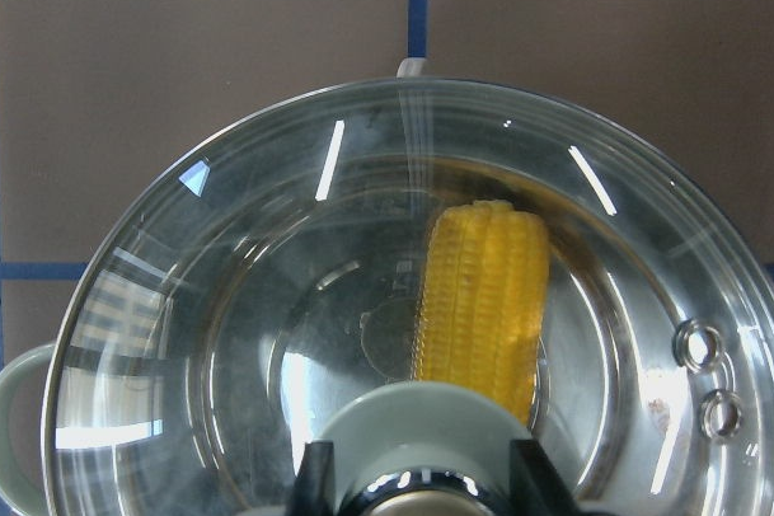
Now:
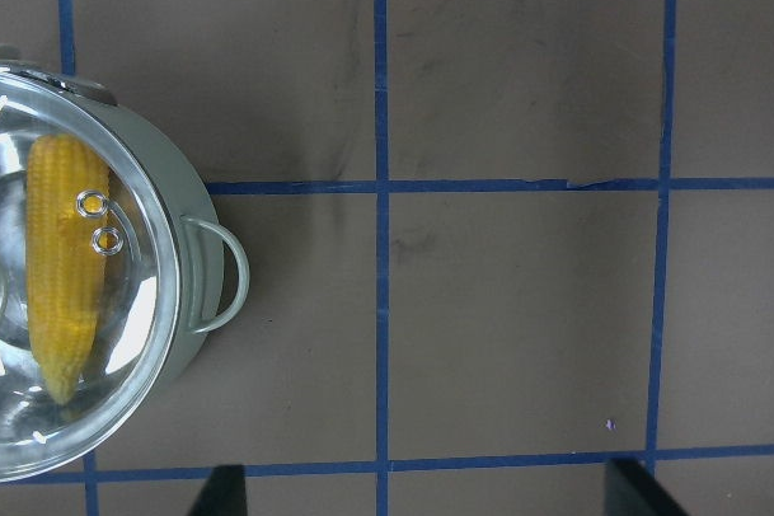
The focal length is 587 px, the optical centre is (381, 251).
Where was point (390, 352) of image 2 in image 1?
out of view
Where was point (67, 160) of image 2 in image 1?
[522, 248]
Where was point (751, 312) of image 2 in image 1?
out of view
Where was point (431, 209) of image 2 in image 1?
out of view
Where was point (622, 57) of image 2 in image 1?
out of view
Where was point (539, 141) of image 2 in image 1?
out of view
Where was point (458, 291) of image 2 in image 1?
out of view
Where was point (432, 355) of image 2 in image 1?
out of view
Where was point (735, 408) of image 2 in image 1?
out of view
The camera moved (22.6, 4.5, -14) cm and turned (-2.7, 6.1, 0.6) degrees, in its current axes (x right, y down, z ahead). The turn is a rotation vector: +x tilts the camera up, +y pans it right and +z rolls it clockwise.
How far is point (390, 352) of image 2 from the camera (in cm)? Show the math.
Same point in image 1: out of view, so can't triangulate
Depth by eye ≈ 49.2 cm
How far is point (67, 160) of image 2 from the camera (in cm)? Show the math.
Same point in image 1: (522, 248)
Lens distortion: small
With the camera's turn undone = (522, 248) rotated by (2.7, -6.1, -0.6) degrees = (457, 219)
Disparity in x = 457 - 67 = 390 px
Pixels from centre = 457 - 381 = 76 px
Depth = (focal length · move right - pixels from centre · move ahead) / disparity = (587 · 22.6 - 76 · (-14)) / 390 = (13266.2 - (-1064)) / 390 = 14330.2 / 390 = 36.7 cm
